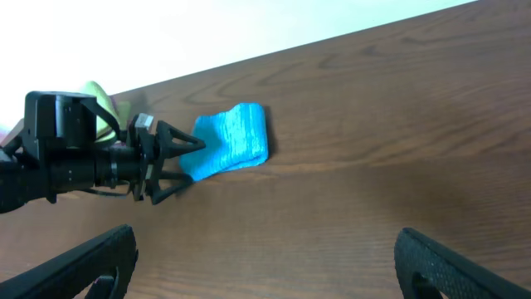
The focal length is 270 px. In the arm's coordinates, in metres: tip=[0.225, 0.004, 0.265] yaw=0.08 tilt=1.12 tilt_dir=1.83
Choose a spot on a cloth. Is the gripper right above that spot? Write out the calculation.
Cloth: at (231, 131)
Going straight down, the gripper lands: below the picture
Error right in the picture ≈ -0.148 m
Error up in the picture ≈ 0.291 m
Picture right, in the arm's axes = (cos(yaw), sin(yaw)) = (cos(0.08), sin(0.08)) = (0.997, 0.080)
Picture up, in the arm's axes = (-sin(yaw), cos(yaw)) = (-0.080, 0.997)
Move = error right × picture right + error up × picture up = -0.148 × (0.997, 0.080) + 0.291 × (-0.080, 0.997) = (-0.171, 0.278) m
Goal = tip + move = (0.225, 0.004) + (-0.171, 0.278) = (0.054, 0.282) m
Distance to move = √((-0.171)² + 0.278²) = 0.326 m
Lined up (within 0.02 m)? 0.326 ≥ 0.02, so no
